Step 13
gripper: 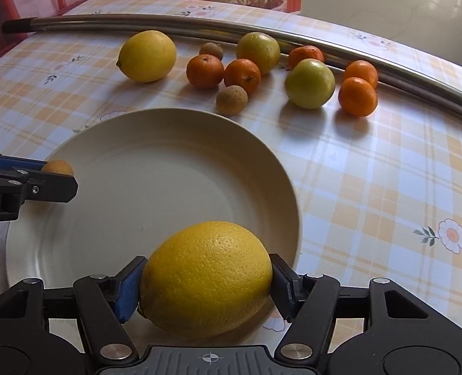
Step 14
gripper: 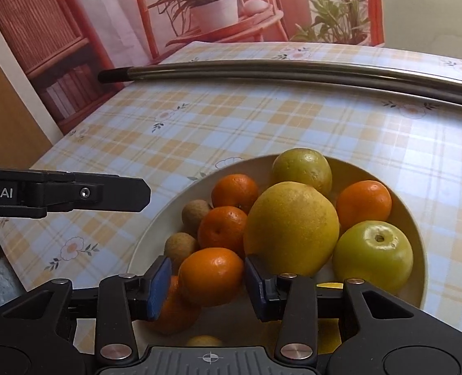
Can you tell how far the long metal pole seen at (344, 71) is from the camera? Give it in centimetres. 33.3
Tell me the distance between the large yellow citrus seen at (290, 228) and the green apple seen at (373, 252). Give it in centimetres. 4.7
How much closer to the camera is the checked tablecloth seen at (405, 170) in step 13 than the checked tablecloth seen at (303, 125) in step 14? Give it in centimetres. 8.1
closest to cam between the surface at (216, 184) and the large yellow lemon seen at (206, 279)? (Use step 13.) large yellow lemon seen at (206, 279)
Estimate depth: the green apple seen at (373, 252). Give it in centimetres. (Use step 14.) 14.7
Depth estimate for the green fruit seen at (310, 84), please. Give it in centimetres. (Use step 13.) 25.2
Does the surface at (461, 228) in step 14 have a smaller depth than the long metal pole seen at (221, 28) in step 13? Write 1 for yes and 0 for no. 1
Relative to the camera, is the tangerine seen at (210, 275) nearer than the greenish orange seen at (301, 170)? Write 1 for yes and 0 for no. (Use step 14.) 1
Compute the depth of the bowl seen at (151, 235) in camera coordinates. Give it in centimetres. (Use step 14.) 22.7
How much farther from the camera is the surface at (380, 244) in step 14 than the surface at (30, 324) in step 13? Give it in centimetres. 9.1
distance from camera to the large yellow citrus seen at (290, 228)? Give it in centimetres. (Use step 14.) 15.9
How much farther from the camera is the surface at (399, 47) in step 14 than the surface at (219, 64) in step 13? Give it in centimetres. 82.2
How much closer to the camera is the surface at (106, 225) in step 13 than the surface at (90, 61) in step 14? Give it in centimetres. 46.4
